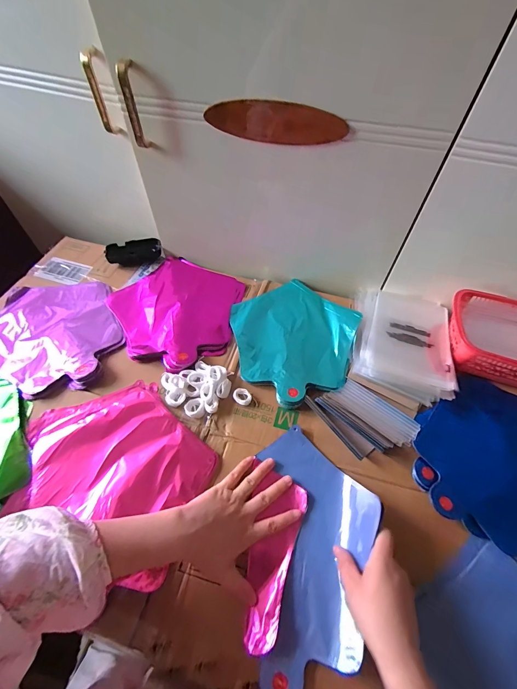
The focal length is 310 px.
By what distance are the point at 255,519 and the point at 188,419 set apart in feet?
0.546

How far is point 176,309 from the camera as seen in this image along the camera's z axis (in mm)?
577

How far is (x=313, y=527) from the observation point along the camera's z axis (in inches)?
15.44

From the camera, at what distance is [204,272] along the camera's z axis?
2.157ft

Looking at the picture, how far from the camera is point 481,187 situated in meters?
0.562

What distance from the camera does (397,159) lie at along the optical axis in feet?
2.012

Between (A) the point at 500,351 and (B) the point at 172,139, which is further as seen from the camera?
(A) the point at 500,351

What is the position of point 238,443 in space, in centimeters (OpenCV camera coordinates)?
(-2.9, 14.4, 44.9)

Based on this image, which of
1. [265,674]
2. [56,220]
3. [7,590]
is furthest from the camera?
[56,220]

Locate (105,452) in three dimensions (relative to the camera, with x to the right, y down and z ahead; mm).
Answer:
(-213, 151, 431)

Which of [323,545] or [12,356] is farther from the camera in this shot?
[12,356]

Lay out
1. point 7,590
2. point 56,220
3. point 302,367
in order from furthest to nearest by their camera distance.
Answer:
point 56,220 > point 302,367 > point 7,590

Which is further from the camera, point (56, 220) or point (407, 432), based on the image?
point (56, 220)

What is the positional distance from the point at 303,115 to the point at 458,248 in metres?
0.425

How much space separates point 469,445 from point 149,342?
52.8 cm

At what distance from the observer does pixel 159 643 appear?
13.20 inches

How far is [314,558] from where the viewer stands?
0.374 metres

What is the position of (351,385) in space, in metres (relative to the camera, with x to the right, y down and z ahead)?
(0.148, 0.065, 0.492)

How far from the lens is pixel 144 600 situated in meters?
0.354

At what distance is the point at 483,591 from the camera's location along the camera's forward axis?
36.1 centimetres

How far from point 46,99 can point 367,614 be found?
1.250 meters

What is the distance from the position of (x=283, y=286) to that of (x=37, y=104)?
83.3cm

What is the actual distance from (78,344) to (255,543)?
418mm
